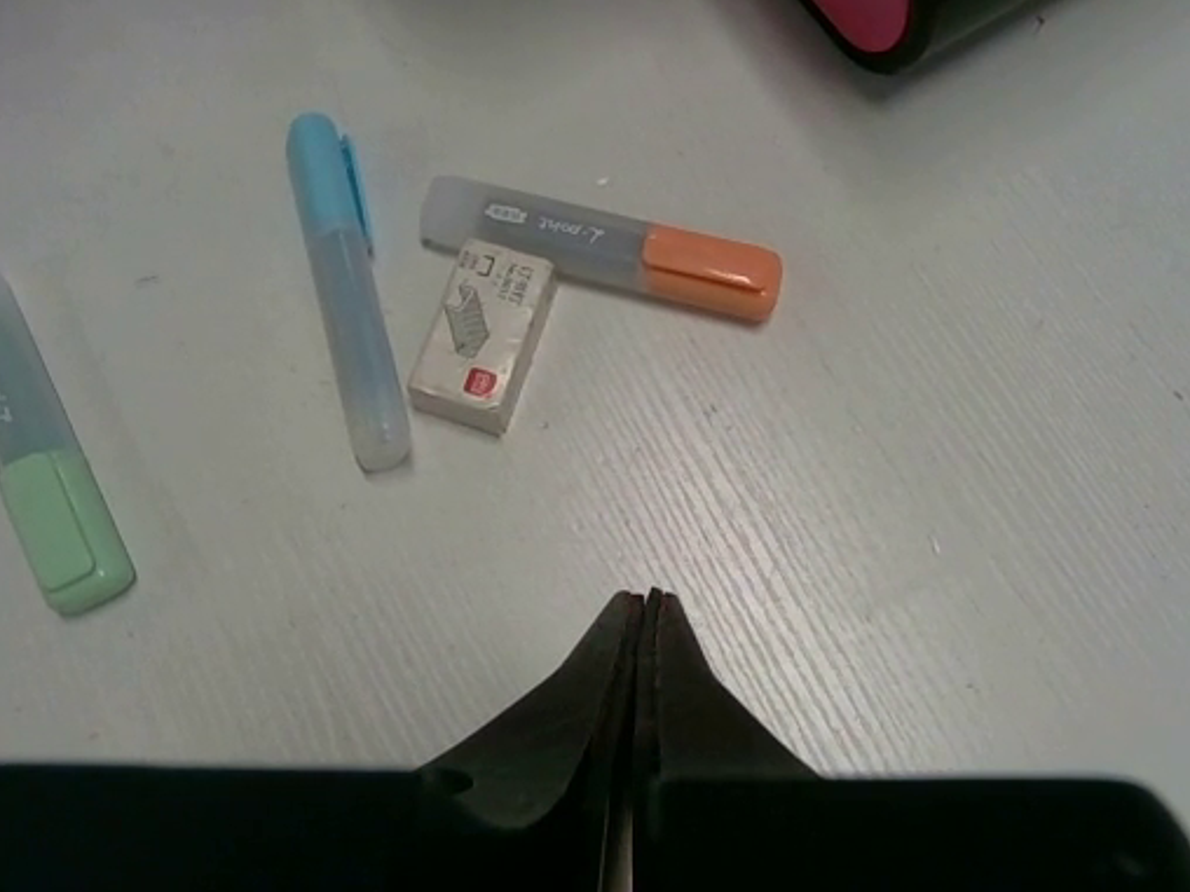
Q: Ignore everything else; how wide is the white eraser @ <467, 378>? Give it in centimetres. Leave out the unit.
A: 3
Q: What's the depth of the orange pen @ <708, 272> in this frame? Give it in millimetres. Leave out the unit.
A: 291
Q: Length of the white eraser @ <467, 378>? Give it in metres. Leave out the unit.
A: 0.06
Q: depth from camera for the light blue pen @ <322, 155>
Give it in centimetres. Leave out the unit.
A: 29
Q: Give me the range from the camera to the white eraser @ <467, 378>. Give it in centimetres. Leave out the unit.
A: 28
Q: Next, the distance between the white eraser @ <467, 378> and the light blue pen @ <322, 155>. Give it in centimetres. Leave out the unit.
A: 9
